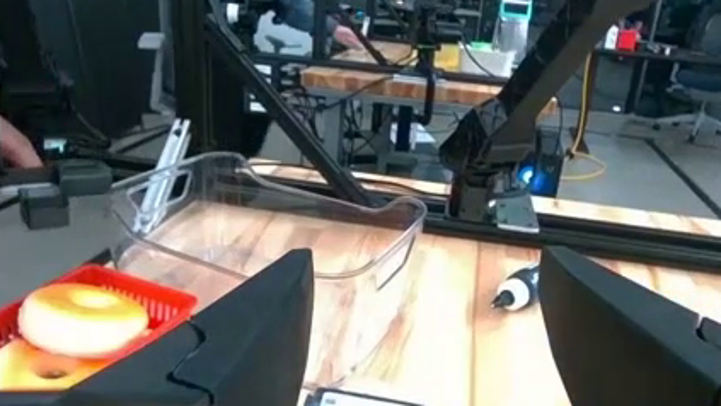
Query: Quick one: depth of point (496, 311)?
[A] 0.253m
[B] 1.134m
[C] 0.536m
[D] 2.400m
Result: C
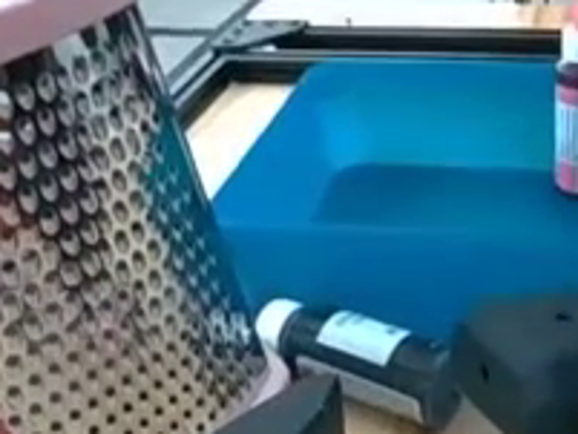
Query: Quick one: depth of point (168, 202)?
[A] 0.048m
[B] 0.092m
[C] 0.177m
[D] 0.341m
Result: D
